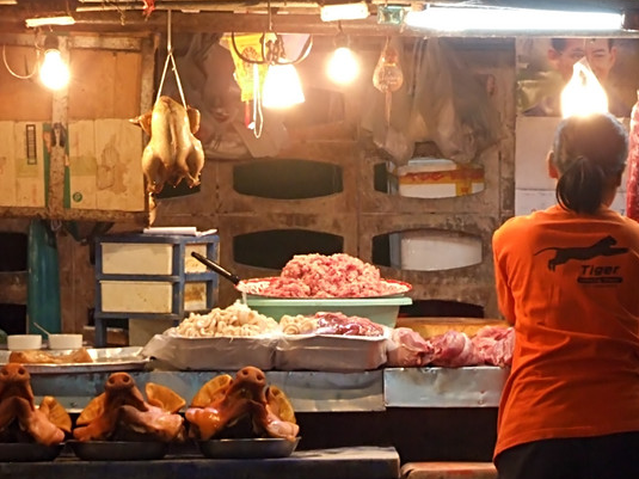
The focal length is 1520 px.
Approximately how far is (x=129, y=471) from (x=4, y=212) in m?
4.68

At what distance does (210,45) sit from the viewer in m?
11.4

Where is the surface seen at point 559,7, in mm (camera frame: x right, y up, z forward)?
(1163, 1123, 7347)

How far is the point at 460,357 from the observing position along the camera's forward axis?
6.35 meters

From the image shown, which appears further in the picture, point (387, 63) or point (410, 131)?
point (410, 131)

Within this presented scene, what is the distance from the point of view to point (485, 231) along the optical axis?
11.8 metres

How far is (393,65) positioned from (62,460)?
13.8ft

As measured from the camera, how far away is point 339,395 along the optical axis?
643 centimetres

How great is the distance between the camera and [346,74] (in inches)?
362

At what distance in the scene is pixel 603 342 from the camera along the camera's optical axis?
5.27m

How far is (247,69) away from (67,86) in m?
1.35

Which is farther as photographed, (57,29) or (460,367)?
(57,29)

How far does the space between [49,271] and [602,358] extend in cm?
649

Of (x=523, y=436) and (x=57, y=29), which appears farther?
(x=57, y=29)

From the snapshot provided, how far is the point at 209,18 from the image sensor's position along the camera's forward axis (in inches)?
383

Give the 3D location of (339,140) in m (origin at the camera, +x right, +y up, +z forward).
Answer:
(0.16, 0.77, 11.84)

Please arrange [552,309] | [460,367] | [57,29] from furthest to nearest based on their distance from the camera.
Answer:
[57,29], [460,367], [552,309]

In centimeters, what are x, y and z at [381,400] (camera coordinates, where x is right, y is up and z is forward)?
(26, -68, 641)

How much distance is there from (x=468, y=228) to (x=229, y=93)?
213cm

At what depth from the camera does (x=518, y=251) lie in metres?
5.43

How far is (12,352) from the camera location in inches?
270

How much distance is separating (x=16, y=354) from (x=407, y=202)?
5.52 metres

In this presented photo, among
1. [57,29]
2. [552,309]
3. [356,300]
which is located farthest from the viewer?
[57,29]
